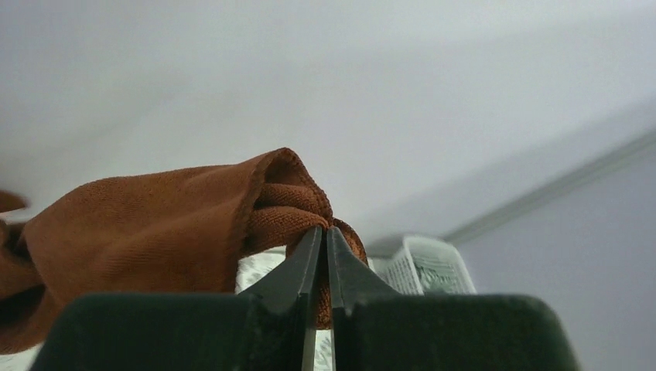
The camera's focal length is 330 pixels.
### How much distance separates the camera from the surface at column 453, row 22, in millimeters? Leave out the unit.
336

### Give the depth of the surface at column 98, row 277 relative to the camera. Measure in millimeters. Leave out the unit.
138

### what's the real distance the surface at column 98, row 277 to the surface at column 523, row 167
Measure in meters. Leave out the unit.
0.732

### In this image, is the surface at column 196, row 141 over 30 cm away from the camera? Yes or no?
yes

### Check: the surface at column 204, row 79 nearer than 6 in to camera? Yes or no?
no

